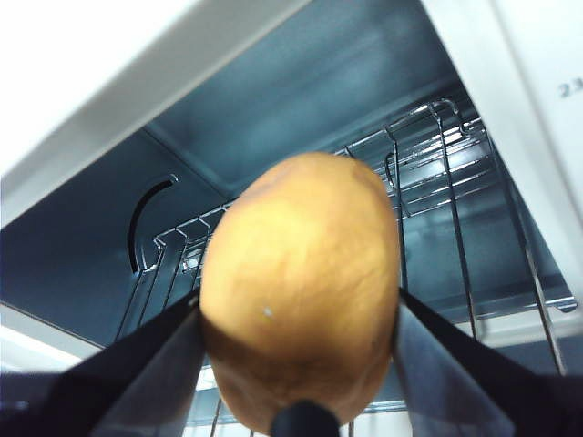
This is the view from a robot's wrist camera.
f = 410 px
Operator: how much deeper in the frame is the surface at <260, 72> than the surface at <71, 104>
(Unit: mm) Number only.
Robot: 230
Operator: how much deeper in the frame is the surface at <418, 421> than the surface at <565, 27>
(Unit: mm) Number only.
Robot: 42
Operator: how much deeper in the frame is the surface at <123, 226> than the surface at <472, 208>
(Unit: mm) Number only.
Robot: 92
